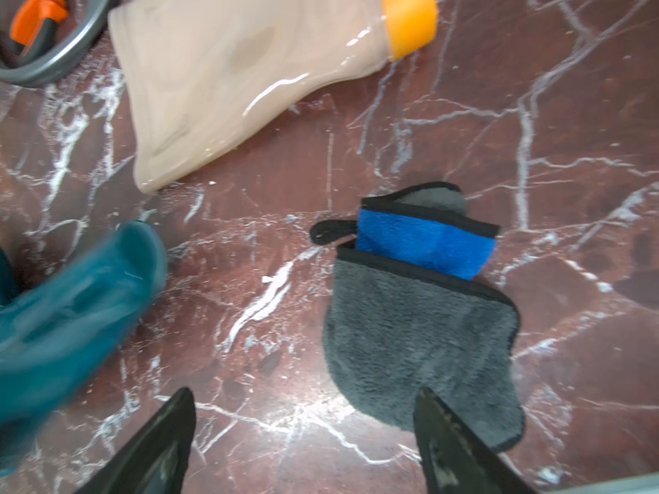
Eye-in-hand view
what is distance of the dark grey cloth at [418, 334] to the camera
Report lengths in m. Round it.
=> 0.16 m.
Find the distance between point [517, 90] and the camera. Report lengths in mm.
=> 205 mm.
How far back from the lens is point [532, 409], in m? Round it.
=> 0.21 m.
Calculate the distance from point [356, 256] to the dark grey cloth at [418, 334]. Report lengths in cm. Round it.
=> 5 cm.
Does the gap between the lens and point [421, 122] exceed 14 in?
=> No.
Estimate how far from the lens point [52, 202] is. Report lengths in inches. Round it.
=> 12 in.
